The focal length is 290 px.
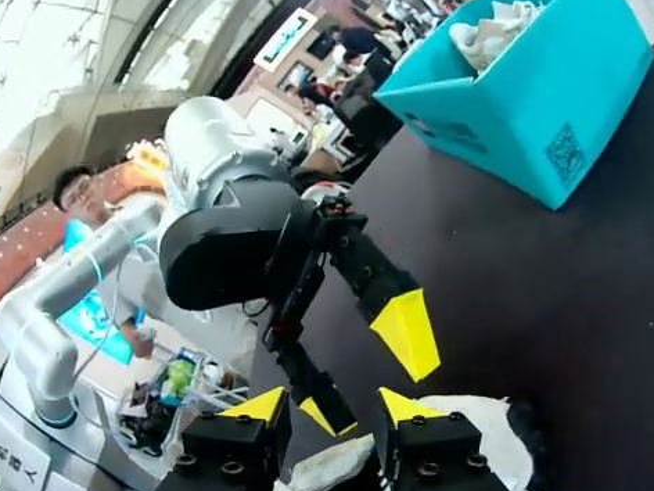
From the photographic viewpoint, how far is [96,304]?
4.422ft

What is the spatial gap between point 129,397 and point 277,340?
103.65 inches

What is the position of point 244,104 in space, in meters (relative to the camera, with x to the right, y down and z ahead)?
(-1.971, -3.450, 6.300)

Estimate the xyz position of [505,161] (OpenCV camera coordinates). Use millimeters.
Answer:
(171, -87, 239)

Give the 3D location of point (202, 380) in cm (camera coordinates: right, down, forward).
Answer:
(-90.1, 94.1, 179.2)

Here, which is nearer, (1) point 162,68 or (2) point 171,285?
(2) point 171,285

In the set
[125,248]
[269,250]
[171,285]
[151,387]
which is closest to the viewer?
[171,285]

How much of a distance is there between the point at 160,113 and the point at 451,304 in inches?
280.21

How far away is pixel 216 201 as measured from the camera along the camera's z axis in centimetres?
22.1

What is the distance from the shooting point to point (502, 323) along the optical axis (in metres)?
0.206

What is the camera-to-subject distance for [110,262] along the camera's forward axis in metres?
0.497

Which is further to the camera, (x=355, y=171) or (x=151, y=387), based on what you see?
(x=151, y=387)

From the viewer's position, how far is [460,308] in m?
0.257

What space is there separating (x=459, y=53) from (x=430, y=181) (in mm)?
290

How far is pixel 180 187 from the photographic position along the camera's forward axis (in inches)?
9.80

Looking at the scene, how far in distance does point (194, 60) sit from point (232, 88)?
1.225 m

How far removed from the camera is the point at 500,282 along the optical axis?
0.231 m

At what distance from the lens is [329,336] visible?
0.442m

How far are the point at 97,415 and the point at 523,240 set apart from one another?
868 millimetres

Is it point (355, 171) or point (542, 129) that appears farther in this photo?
point (355, 171)

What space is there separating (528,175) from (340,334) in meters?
0.328

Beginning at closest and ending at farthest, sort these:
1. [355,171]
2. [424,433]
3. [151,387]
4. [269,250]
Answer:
[424,433], [269,250], [355,171], [151,387]

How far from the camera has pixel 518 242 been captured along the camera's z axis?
0.770ft
